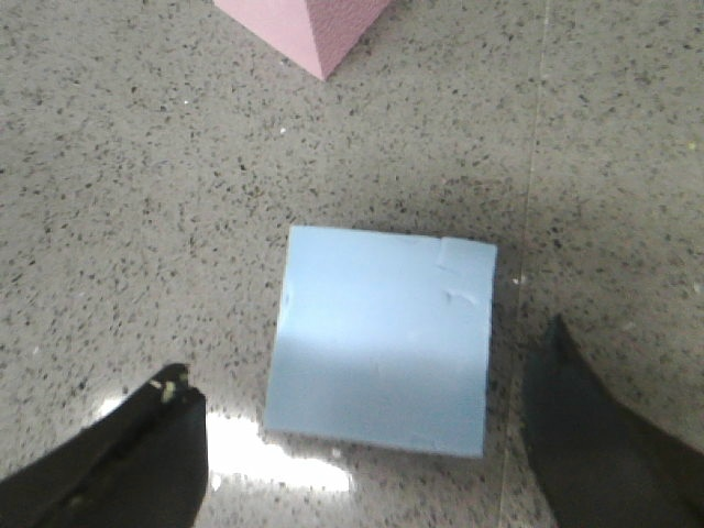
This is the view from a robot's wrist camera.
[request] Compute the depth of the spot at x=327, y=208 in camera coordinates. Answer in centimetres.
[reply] roughly 22.4 cm
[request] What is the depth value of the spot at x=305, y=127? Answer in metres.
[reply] roughly 0.231 m
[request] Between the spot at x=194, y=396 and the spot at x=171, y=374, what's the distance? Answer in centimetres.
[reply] roughly 0.7 cm
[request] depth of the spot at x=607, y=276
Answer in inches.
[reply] roughly 8.4 in
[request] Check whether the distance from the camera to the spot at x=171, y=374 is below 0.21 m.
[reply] yes
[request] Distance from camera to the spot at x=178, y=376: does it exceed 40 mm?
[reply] yes
